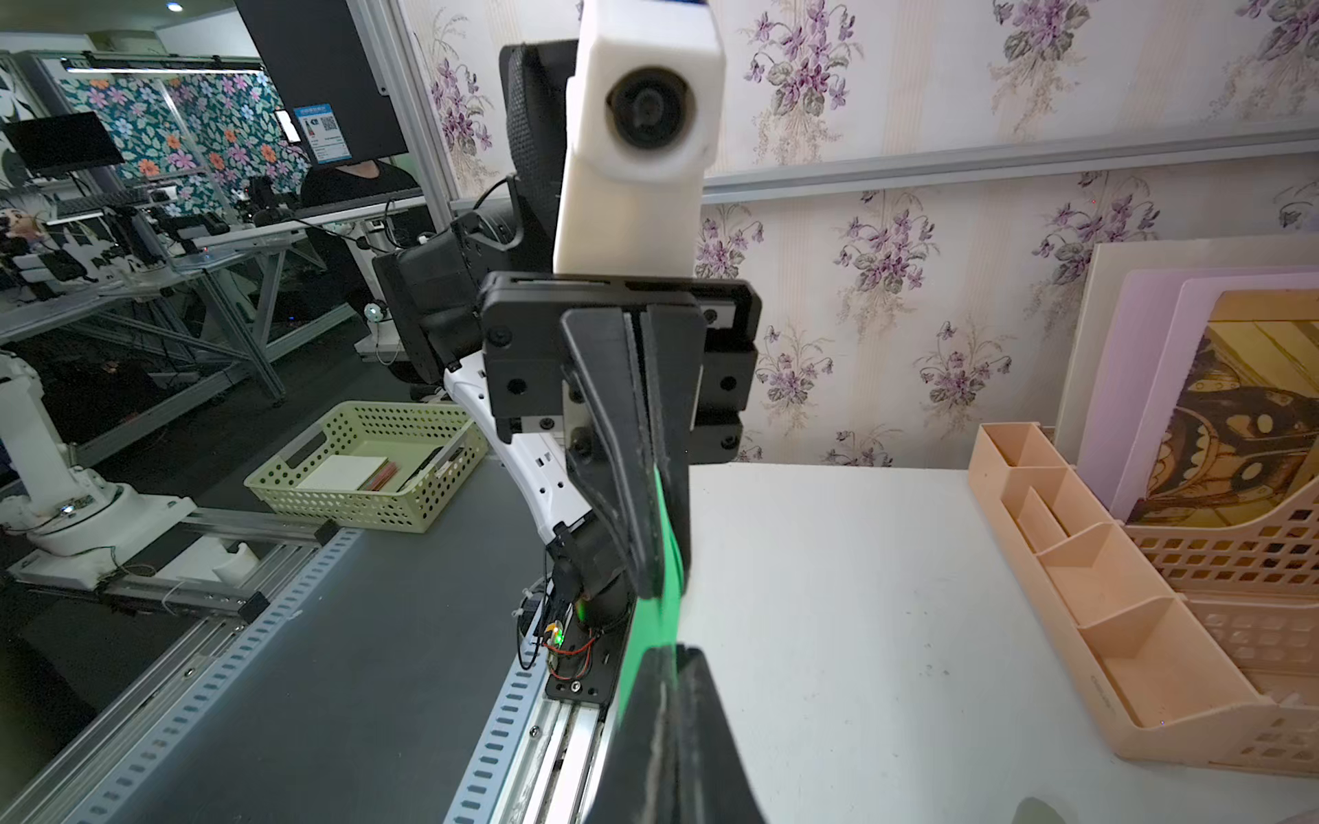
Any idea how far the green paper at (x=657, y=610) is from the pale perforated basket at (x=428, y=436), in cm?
Around 84.0 cm.
